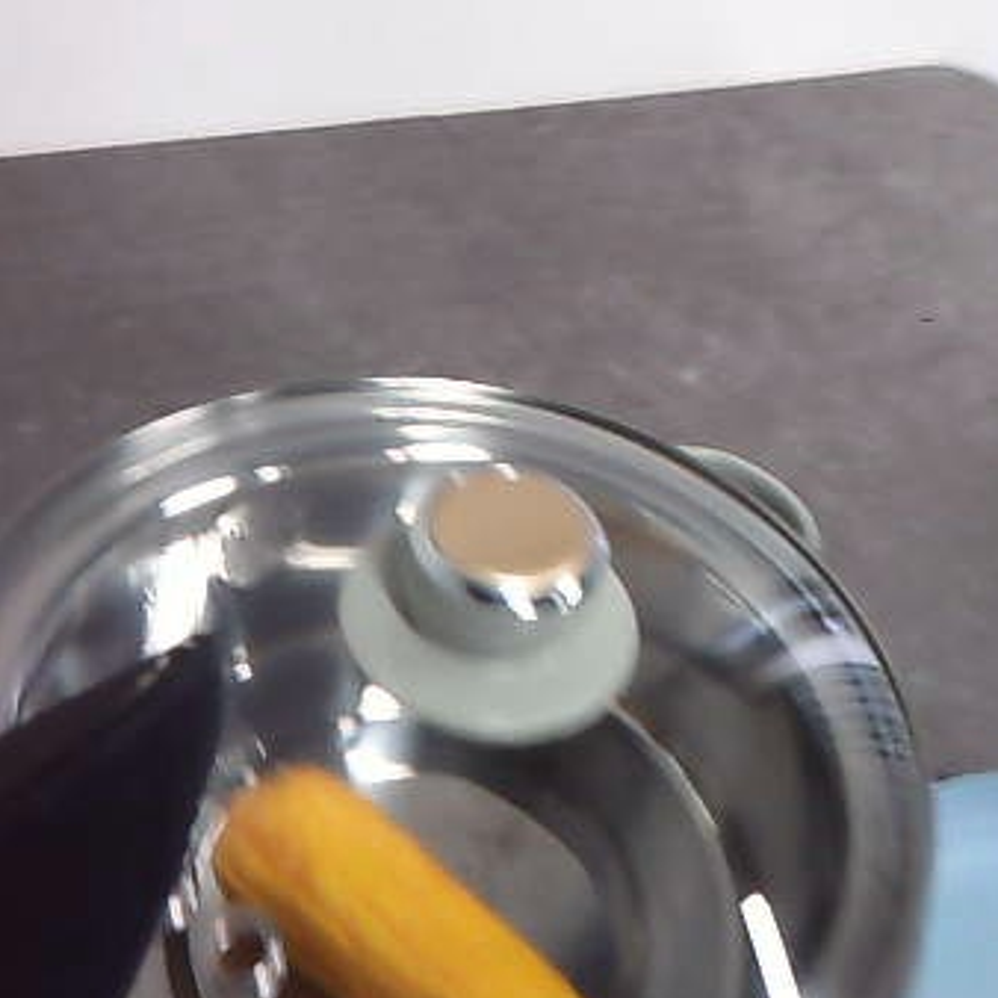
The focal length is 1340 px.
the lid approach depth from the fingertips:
5.7 inches
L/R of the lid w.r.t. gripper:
left
